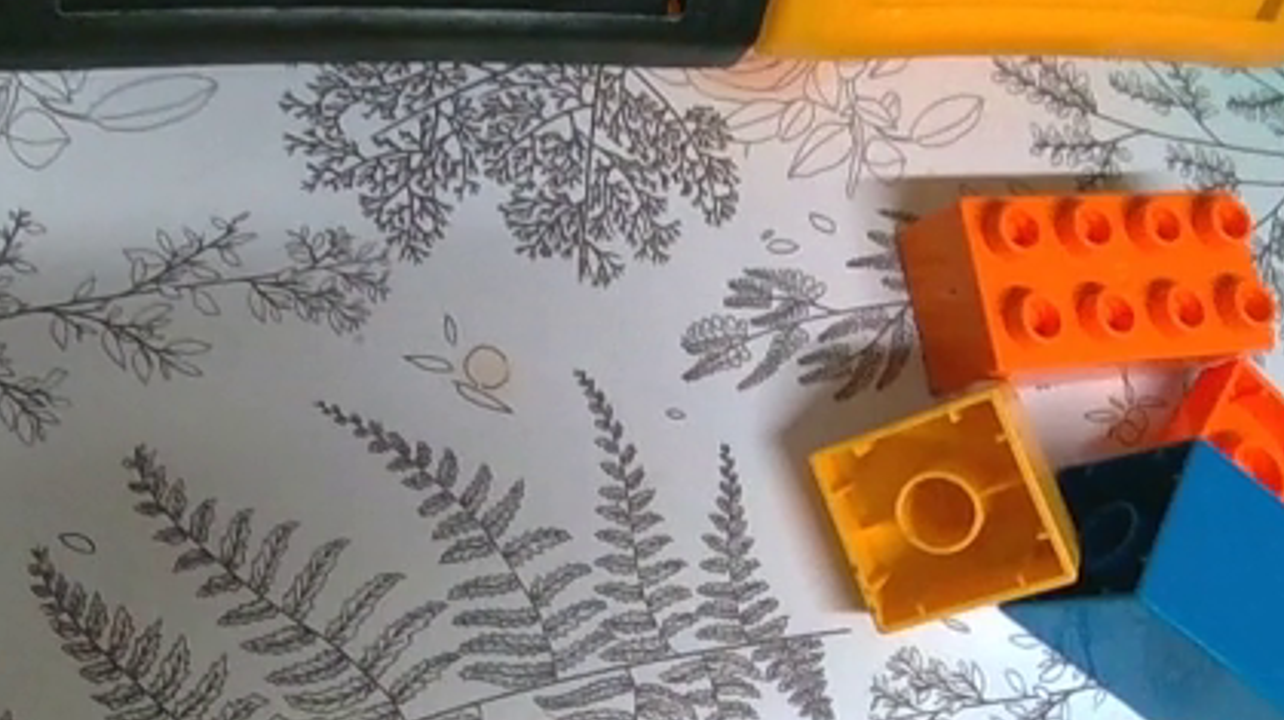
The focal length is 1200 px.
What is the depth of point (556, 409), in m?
0.196
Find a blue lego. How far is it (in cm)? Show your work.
Pixel: (1211, 602)
Endpoints: (1119, 696), (1273, 493)
Apparent size = √((1273 - 1119)² + (696 - 493)²) = 255 px
True size ≈ 4.3 cm
Depth = focal length × true size / apparent size = 1200 × 4.3 / 255 = 20.2 cm
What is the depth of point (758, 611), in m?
0.197
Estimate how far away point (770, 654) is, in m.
0.196
